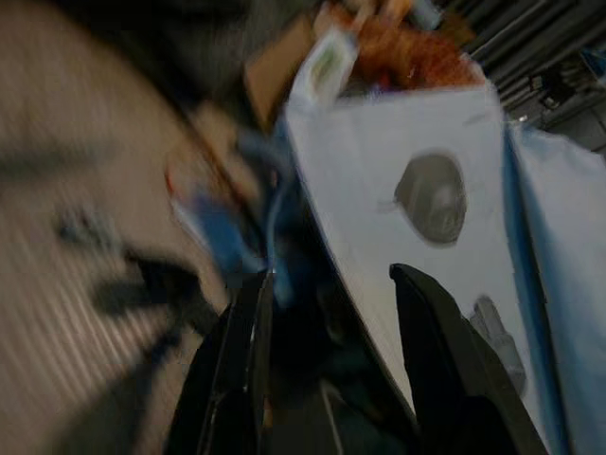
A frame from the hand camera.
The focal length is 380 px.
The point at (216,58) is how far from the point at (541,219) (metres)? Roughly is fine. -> I'd say 0.18 m.
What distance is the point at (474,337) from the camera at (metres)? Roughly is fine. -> The camera is 0.08 m from the point at (474,337).
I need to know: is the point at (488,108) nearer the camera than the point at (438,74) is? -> Yes
